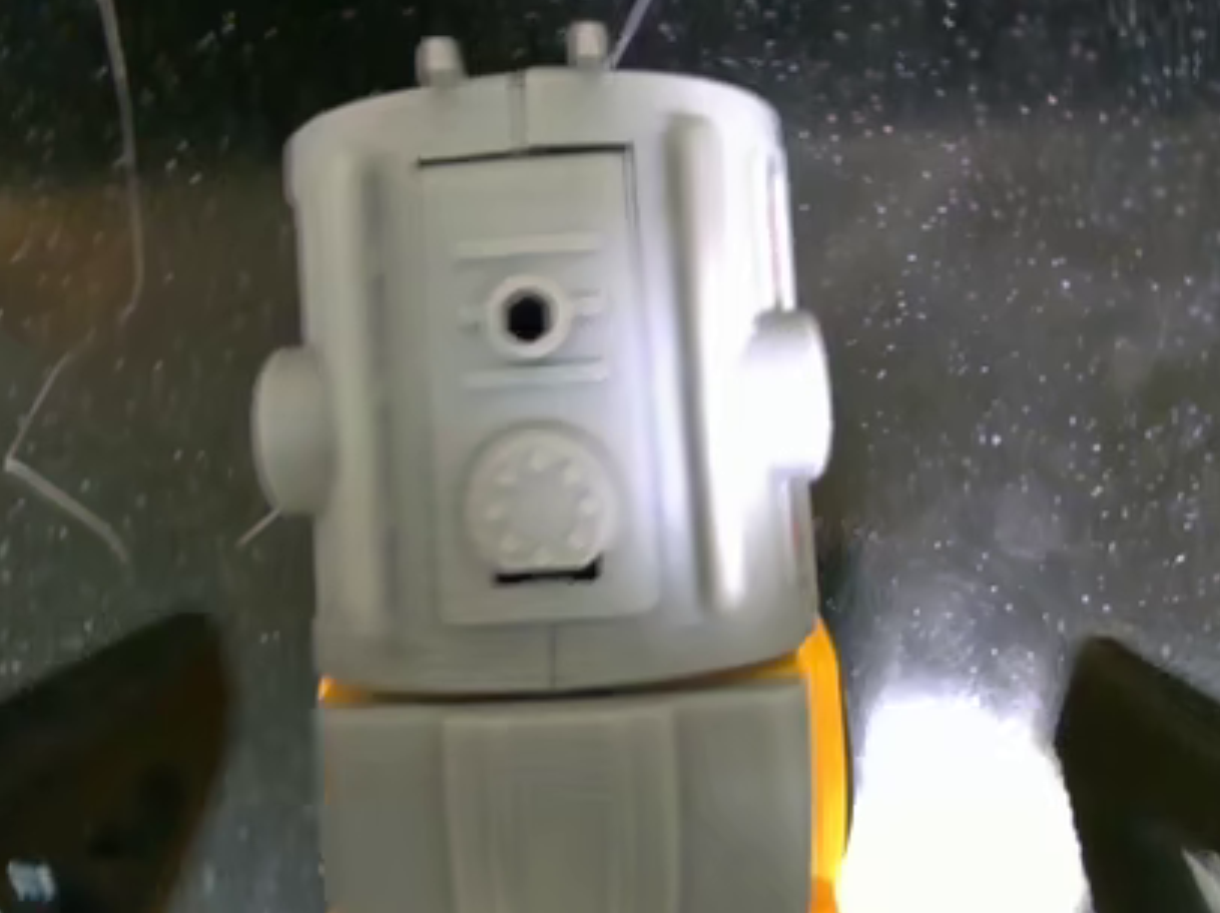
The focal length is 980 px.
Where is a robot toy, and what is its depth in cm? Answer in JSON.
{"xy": [524, 445], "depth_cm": 7.6}
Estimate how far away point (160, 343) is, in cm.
14.9
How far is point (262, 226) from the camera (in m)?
0.15
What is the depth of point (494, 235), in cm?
7.8
